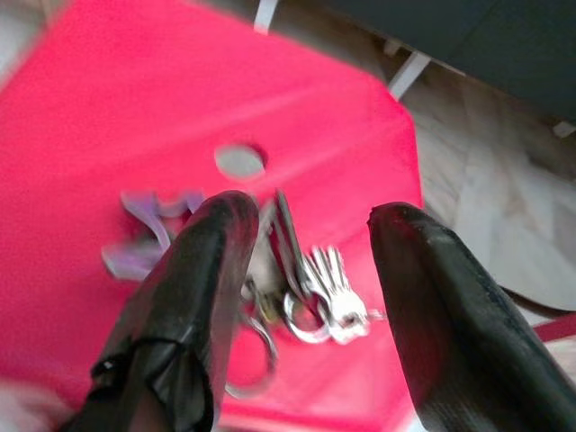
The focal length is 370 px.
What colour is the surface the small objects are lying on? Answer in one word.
Red
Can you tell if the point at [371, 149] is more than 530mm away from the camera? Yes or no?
no
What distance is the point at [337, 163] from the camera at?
about 239mm
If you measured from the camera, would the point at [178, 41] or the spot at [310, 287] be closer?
the spot at [310, 287]
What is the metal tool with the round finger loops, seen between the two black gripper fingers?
a pair of scissors
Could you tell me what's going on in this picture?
Two black gripper fingers reach over a red surface holding scissors, a pale pronged object and a blurry purple item, with a wood-look floor behind.
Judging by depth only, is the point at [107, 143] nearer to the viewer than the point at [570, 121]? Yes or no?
yes
